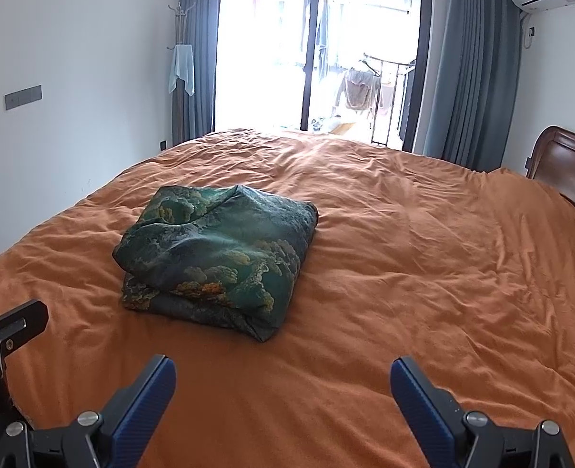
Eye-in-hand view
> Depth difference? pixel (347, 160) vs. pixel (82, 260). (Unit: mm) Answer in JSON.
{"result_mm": 700}
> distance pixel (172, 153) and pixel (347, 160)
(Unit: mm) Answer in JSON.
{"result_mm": 688}
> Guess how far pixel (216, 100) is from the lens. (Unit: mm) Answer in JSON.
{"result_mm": 2681}
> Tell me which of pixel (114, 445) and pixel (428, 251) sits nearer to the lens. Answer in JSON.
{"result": "pixel (114, 445)"}
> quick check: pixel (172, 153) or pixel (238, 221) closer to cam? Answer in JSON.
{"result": "pixel (238, 221)"}
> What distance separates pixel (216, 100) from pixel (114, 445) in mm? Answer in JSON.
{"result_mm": 3056}
